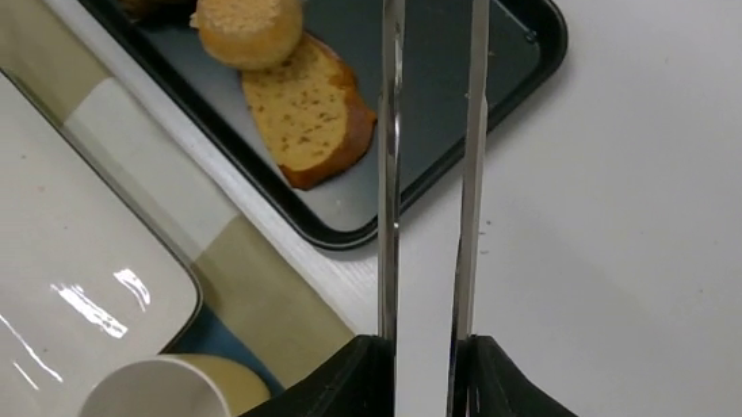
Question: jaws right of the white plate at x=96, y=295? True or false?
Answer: true

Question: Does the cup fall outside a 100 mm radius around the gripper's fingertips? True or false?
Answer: true

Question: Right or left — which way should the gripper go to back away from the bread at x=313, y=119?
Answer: right

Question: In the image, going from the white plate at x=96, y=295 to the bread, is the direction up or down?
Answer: up

